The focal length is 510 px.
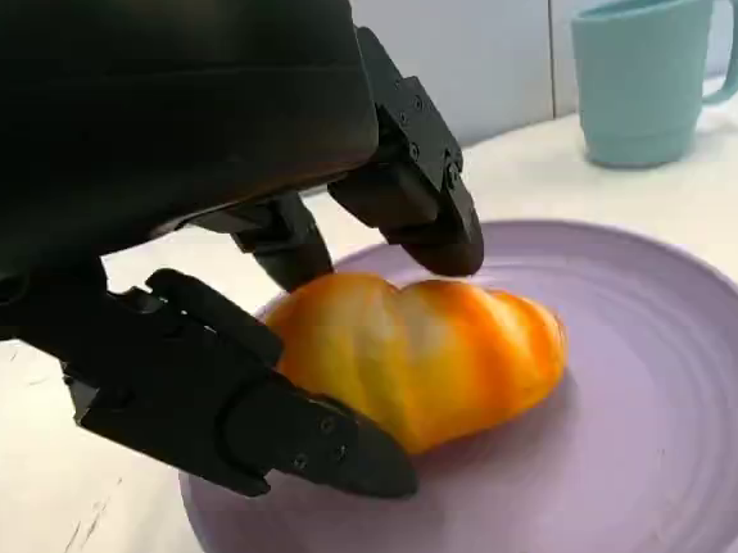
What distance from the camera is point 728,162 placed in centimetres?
31.4

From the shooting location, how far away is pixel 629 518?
5.32 inches

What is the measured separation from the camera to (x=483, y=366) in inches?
5.79

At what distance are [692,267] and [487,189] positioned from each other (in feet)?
0.649

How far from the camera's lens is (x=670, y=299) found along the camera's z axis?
19.2cm

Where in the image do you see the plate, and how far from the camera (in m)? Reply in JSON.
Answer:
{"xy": [661, 400], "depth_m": 0.165}

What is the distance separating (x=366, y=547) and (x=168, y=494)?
9.0cm

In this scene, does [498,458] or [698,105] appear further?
[698,105]

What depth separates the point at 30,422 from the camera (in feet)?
0.855

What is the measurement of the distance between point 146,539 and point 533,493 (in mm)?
135

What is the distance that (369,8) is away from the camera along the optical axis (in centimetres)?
41.2

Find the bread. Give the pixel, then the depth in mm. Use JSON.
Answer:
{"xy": [421, 352], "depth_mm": 144}

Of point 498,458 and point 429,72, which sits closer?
point 498,458

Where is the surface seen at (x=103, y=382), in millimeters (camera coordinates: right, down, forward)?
(-43, 17, 82)

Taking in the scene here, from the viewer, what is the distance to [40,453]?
237 millimetres

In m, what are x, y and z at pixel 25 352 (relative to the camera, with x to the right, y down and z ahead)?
(-0.221, 0.049, 0.329)

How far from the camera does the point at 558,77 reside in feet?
1.509

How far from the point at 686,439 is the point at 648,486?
21 millimetres

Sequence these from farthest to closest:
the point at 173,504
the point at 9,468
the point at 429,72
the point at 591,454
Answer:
the point at 429,72 → the point at 9,468 → the point at 173,504 → the point at 591,454
